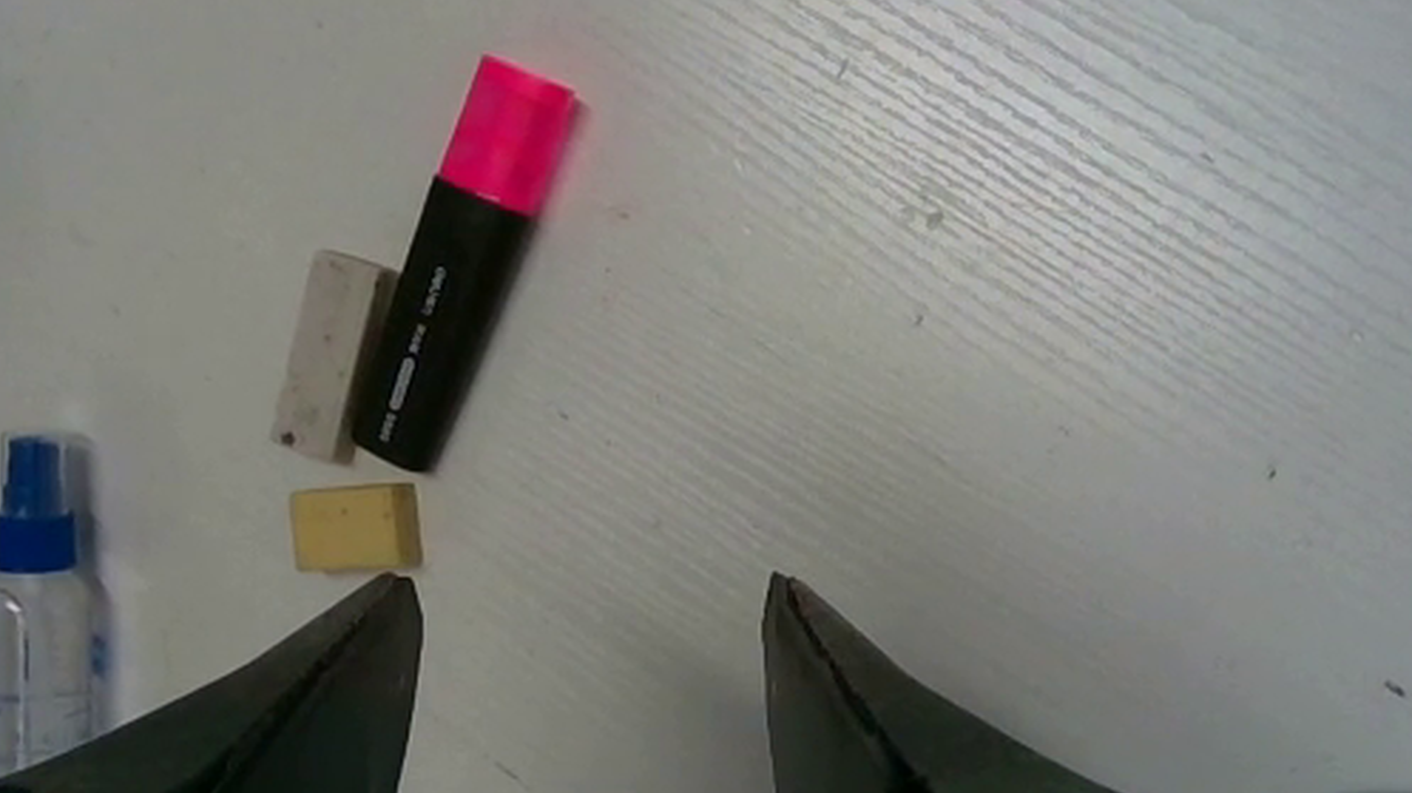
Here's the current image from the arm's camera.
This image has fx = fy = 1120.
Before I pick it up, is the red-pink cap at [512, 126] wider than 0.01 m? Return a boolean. True
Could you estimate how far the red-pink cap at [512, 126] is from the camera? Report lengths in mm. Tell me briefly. The red-pink cap at [512, 126] appears at a camera distance of 269 mm.
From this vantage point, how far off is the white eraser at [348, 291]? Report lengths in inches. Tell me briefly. The distance from the camera to the white eraser at [348, 291] is 11.5 in.
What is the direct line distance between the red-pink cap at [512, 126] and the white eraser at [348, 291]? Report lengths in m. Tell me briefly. distance from the red-pink cap at [512, 126] to the white eraser at [348, 291] is roughly 0.062 m
